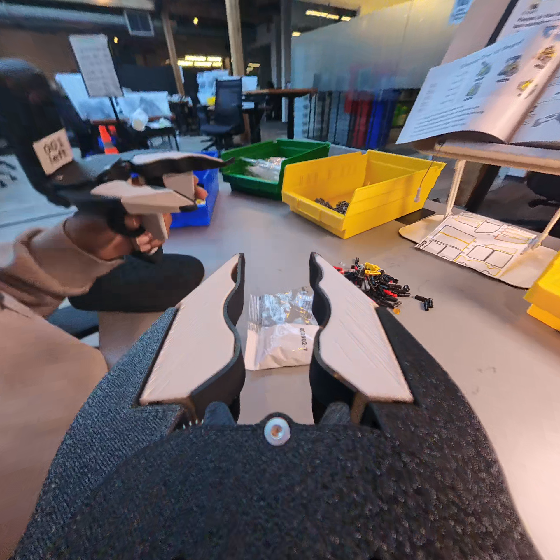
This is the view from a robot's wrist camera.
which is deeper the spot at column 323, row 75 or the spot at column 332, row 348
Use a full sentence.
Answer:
Comparing the spot at column 332, row 348 and the spot at column 323, row 75, the more distant object is the spot at column 323, row 75.
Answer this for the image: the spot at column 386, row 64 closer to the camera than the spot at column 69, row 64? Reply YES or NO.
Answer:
YES
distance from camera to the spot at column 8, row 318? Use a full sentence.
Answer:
Along the camera's viewing axis, the spot at column 8, row 318 is 0.193 meters out.
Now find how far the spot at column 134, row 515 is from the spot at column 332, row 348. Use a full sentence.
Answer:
The 3D distance between the spot at column 332, row 348 and the spot at column 134, row 515 comes to 0.058 meters.
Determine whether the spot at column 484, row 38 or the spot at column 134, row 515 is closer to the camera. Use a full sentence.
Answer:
Looking at the spot at column 484, row 38 and the spot at column 134, row 515, what sits nearer the lens is the spot at column 134, row 515.
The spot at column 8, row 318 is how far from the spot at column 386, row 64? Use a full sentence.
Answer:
The real-world distance between the spot at column 386, row 64 and the spot at column 8, row 318 is approximately 5.250 meters.
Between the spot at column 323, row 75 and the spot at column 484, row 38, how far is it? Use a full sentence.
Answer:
Measured in 3D, the distance from the spot at column 484, row 38 to the spot at column 323, row 75 is 5.776 meters.
